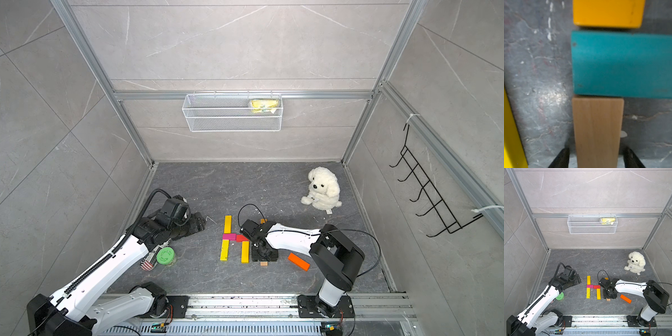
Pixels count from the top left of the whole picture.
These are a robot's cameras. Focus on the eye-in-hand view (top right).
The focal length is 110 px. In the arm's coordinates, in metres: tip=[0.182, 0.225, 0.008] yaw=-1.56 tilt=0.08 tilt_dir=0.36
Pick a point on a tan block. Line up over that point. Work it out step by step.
Tan block: pixel (597, 136)
Where the gripper would land: (600, 153)
Gap right in the picture: about -0.002 m
Gap up in the picture: about 0.029 m
Picture right, in the arm's axes = (cos(yaw), sin(yaw)) = (cos(-1.56), sin(-1.56)) = (0.011, -1.000)
Picture up, in the arm's axes = (-sin(yaw), cos(yaw)) = (1.000, 0.011)
Move = gap right * picture right + gap up * picture up = -0.002 * (0.011, -1.000) + 0.029 * (1.000, 0.011) = (0.029, 0.002) m
New position = tip + move = (0.182, 0.225) + (0.029, 0.002) = (0.211, 0.227) m
Distance to move = sqrt(0.029^2 + 0.002^2) = 0.029 m
Already lined up (within 0.02 m)? 0.029 >= 0.02, so no
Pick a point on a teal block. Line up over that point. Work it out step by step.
Teal block: pixel (634, 65)
Where the gripper would land: (600, 153)
Gap right in the picture: about 0.017 m
Gap up in the picture: about 0.074 m
Picture right, in the arm's axes = (cos(yaw), sin(yaw)) = (cos(-1.56), sin(-1.56)) = (0.011, -1.000)
Picture up, in the arm's axes = (-sin(yaw), cos(yaw)) = (1.000, 0.011)
Move = gap right * picture right + gap up * picture up = 0.017 * (0.011, -1.000) + 0.074 * (1.000, 0.011) = (0.074, -0.016) m
New position = tip + move = (0.182, 0.225) + (0.074, -0.016) = (0.256, 0.209) m
Distance to move = sqrt(0.074^2 + (-0.016)^2) = 0.076 m
Already lined up (within 0.02 m)? 0.076 >= 0.02, so no
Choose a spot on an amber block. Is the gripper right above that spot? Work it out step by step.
Amber block: pixel (608, 8)
Where the gripper would land: (600, 153)
Gap right in the picture: about 0.004 m
Gap up in the picture: about 0.095 m
Picture right, in the arm's axes = (cos(yaw), sin(yaw)) = (cos(-1.56), sin(-1.56)) = (0.011, -1.000)
Picture up, in the arm's axes = (-sin(yaw), cos(yaw)) = (1.000, 0.011)
Move = gap right * picture right + gap up * picture up = 0.004 * (0.011, -1.000) + 0.095 * (1.000, 0.011) = (0.095, -0.003) m
New position = tip + move = (0.182, 0.225) + (0.095, -0.003) = (0.277, 0.222) m
Distance to move = sqrt(0.095^2 + (-0.003)^2) = 0.095 m
Lined up (within 0.02 m)? 0.095 >= 0.02, so no
